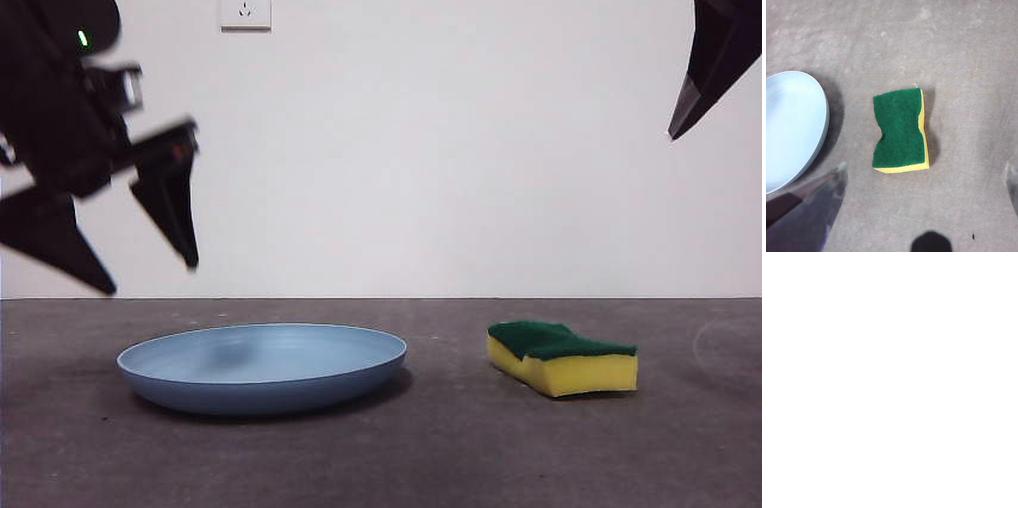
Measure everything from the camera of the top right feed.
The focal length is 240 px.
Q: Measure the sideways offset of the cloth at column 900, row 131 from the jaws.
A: left 3.3 cm
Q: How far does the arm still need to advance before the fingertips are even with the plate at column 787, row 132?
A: 23.0 cm
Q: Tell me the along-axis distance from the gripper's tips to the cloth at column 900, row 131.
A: 14.9 cm
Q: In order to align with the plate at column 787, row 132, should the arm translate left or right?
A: left
